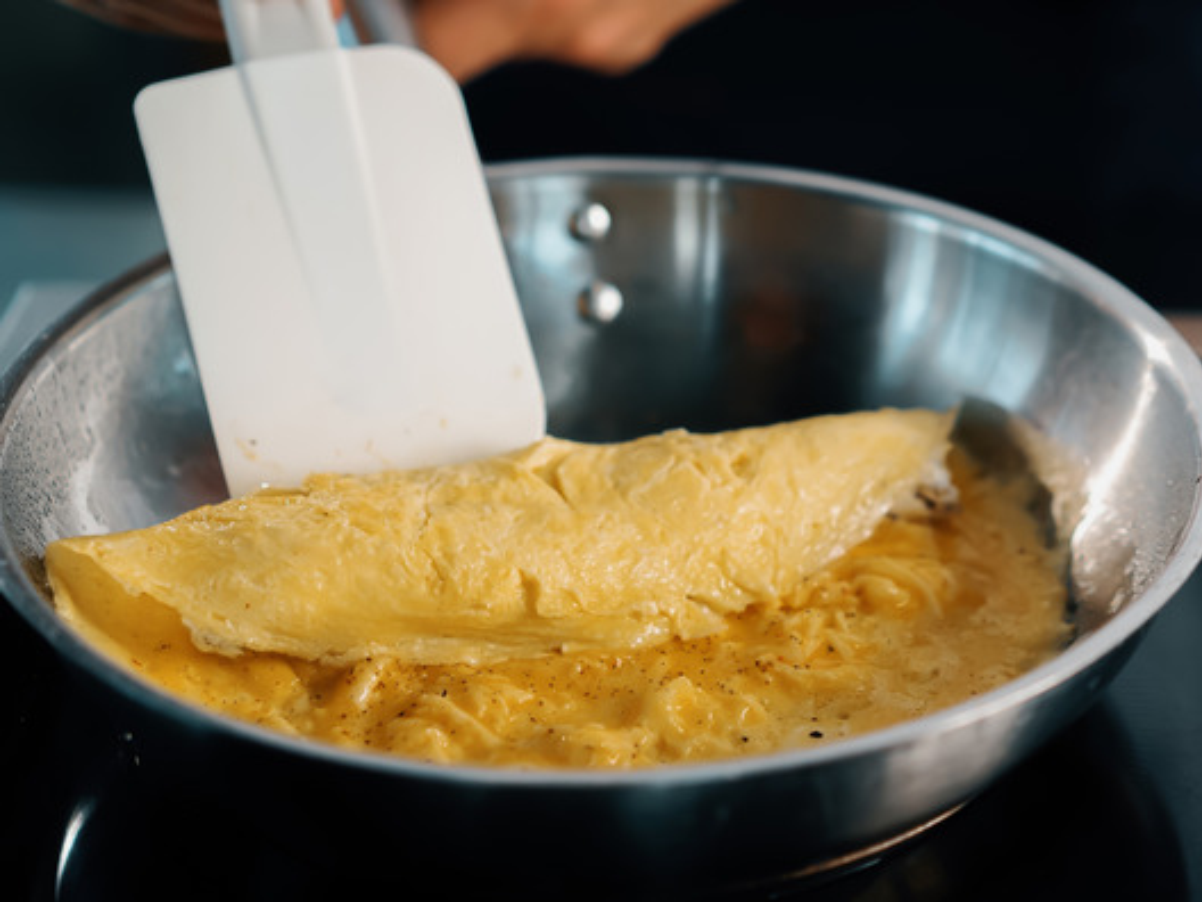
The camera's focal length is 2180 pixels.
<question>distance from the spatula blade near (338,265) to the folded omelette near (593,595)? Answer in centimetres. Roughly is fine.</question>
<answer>10 centimetres</answer>
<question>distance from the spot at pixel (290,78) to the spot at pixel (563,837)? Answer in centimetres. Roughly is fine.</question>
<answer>20 centimetres</answer>
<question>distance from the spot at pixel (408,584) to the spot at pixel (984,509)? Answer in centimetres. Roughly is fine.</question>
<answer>14 centimetres</answer>
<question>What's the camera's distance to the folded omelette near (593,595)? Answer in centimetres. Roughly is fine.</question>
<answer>It's 47 centimetres away.</answer>
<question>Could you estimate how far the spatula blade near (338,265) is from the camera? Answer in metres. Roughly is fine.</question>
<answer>Approximately 0.49 metres.</answer>
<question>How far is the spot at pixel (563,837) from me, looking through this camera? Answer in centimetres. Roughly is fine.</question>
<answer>Somewhere near 36 centimetres.</answer>
